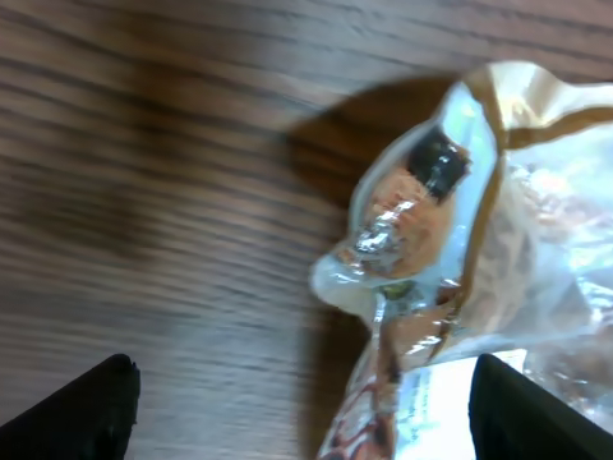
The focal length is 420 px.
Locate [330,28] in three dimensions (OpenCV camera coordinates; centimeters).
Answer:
(0.6, -5.3, 10.9)

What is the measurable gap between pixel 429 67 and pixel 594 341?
0.11 meters

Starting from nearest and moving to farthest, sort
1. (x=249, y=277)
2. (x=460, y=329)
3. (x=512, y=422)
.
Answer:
1. (x=512, y=422)
2. (x=460, y=329)
3. (x=249, y=277)

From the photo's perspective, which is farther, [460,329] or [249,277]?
[249,277]

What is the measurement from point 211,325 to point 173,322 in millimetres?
12

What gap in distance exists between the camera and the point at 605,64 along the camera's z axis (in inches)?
4.89

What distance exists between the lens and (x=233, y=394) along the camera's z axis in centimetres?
13.9

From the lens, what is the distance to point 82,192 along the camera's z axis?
0.11 m

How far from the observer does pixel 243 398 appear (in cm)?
14.0

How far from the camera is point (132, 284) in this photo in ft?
0.40

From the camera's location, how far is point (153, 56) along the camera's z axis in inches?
4.10

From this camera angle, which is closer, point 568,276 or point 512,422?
point 512,422

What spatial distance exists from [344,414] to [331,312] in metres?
0.03

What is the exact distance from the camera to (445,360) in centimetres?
11.2

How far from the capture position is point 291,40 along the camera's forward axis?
0.356 feet

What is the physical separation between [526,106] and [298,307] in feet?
0.28

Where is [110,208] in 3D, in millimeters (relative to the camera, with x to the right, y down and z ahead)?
(-54, -6, 114)
